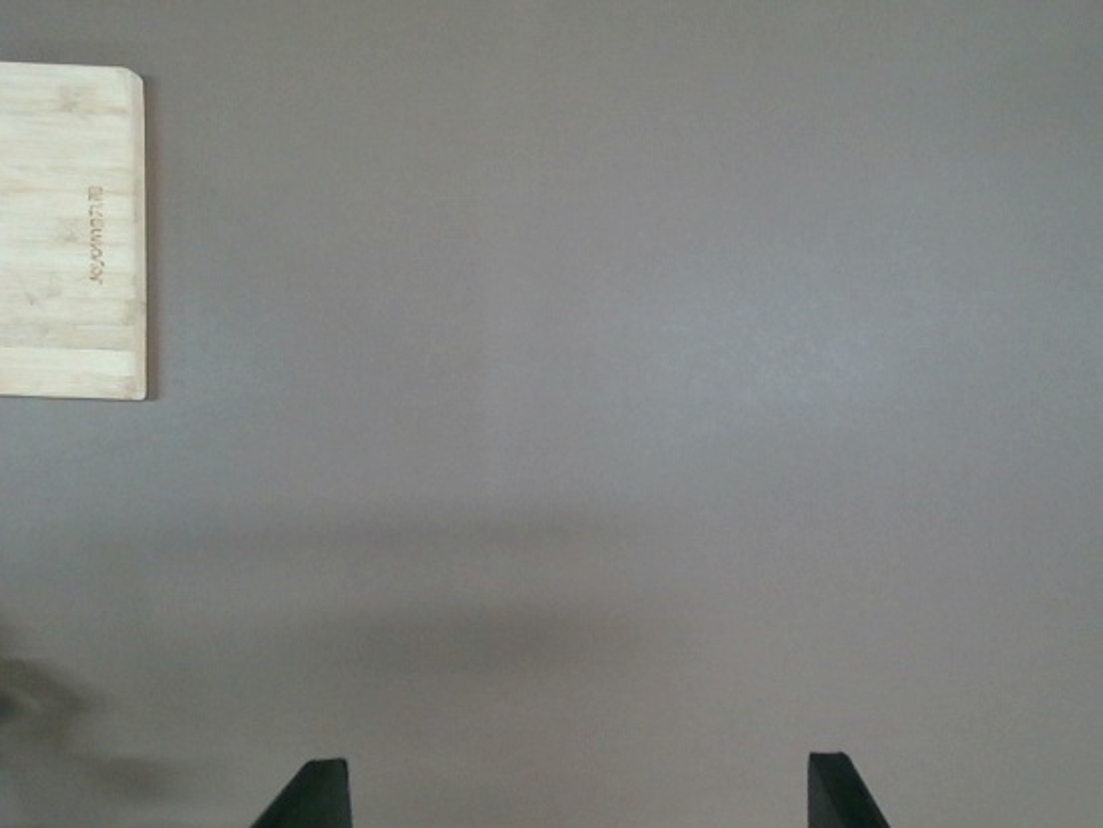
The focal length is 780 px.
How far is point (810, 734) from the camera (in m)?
0.604
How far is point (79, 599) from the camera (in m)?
0.604
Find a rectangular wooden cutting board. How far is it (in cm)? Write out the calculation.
Location: (67, 312)
Edge pixels: (65, 67), (65, 396)
Size in pixels = 396 - 67 = 329 px
Physical size ≈ 24.0 cm
Depth = focal length · physical size / size in pixels = 780 · 24.0 / 329 = 56.9 cm
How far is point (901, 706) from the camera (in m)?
0.602
